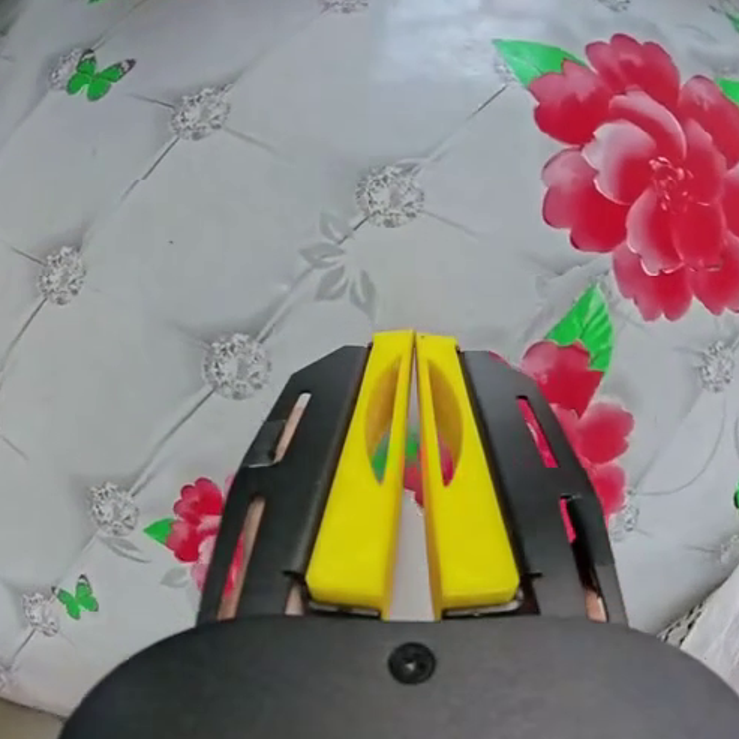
<question>please estimate depth for the spot at pixel 111,311
1) 233 mm 2) 139 mm 3) 83 mm 4) 391 mm</question>
<answer>1</answer>
<question>what is distance of the spot at pixel 225,426 to the camera
1) 149 mm 2) 239 mm</question>
<answer>2</answer>
<question>How far away does the spot at pixel 463,146 sit from the point where this was shot?
1) 228 mm 2) 157 mm</question>
<answer>1</answer>
<question>Along the viewing direction, how far away is the spot at pixel 546,324?
1) 663 mm 2) 235 mm 3) 395 mm 4) 1113 mm</question>
<answer>2</answer>
